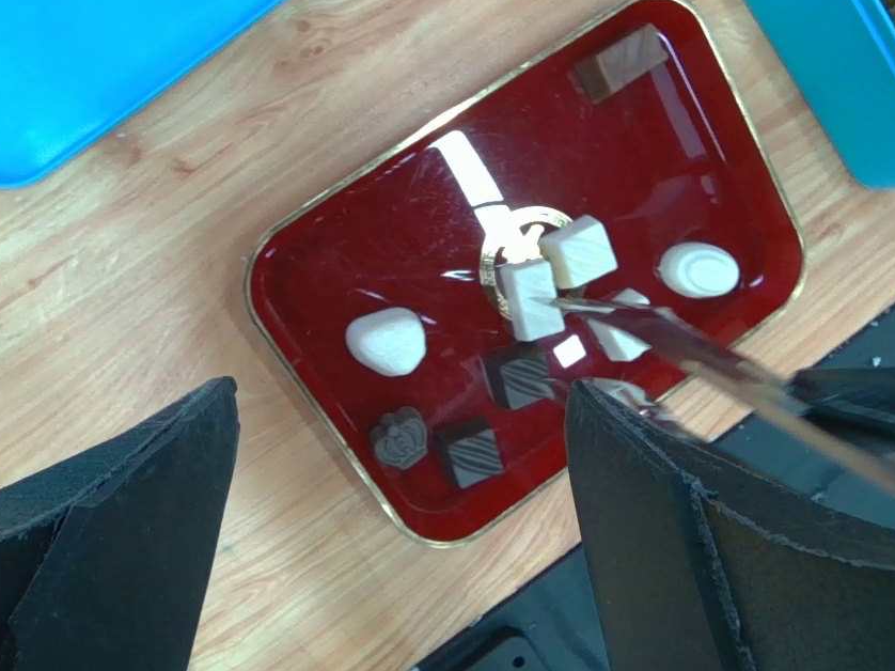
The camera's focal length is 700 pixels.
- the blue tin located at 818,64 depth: 0.325 m
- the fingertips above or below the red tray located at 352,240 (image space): below
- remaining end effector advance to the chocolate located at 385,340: 0.100 m
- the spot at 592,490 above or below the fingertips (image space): below
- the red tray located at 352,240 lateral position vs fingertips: left: 0.023 m
